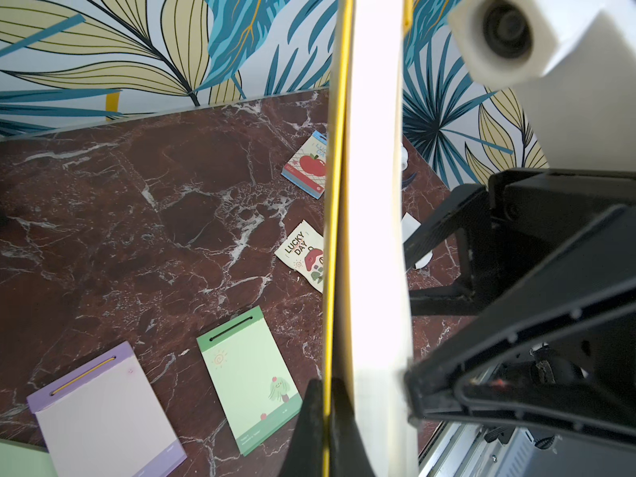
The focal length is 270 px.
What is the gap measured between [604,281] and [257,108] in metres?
0.66

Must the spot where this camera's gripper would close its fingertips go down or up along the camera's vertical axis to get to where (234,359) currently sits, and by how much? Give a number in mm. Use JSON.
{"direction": "down", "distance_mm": 104}

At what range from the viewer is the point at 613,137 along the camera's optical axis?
3.45 inches

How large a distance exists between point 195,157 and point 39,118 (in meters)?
0.23

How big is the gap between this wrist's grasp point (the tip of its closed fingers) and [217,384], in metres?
0.31

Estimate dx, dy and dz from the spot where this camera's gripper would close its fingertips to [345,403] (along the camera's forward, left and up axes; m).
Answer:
(-0.016, -0.006, 0.004)

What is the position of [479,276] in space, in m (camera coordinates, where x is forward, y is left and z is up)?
(0.138, -0.084, -0.019)

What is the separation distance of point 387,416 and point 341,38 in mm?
94

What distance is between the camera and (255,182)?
1.719 ft

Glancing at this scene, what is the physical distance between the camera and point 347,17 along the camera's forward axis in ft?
0.22

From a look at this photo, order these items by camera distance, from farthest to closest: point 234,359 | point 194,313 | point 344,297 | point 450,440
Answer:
point 450,440 > point 194,313 > point 234,359 > point 344,297

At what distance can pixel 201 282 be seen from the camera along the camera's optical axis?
411 millimetres

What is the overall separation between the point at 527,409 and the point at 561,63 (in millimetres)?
102

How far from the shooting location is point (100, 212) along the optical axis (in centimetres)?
41.0

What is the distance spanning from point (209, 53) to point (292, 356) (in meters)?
0.54

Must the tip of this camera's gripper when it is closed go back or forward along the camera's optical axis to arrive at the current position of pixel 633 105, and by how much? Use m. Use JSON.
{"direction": "back", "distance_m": 0.018}

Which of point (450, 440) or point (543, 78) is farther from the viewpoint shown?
point (450, 440)

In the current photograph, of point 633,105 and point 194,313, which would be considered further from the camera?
point 194,313

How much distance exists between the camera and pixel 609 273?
0.07 metres

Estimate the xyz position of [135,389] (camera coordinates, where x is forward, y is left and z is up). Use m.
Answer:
(0.317, 0.213, -0.165)

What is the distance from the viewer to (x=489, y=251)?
0.445ft

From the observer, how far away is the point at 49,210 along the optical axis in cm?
39.0

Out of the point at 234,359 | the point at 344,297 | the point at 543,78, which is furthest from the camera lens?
the point at 234,359

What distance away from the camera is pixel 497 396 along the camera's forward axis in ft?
0.27

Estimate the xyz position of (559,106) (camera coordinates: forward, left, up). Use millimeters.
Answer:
(94, -87, 45)

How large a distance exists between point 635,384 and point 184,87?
67.4 centimetres
